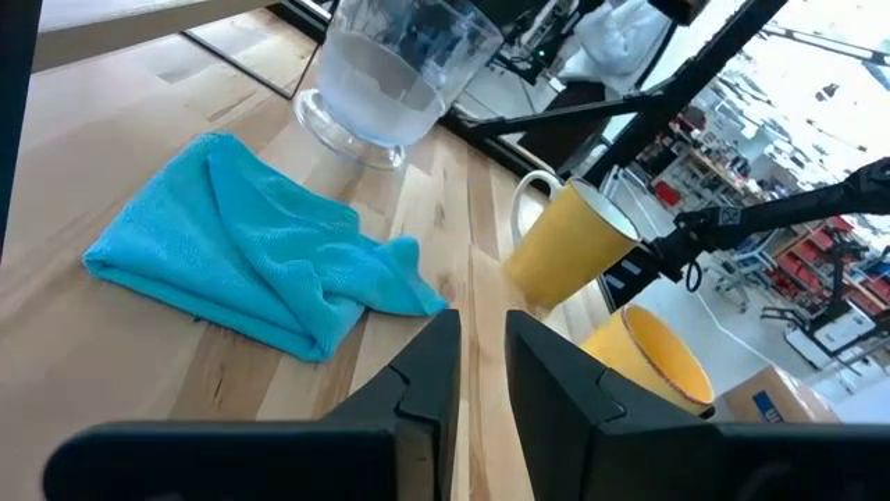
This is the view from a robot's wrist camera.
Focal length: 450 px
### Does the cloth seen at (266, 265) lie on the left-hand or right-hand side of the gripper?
Left

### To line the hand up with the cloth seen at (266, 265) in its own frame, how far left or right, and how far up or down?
Left by 11.9 cm and down by 4.2 cm

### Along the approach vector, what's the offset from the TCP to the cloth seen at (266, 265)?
Approx. 15.3 cm

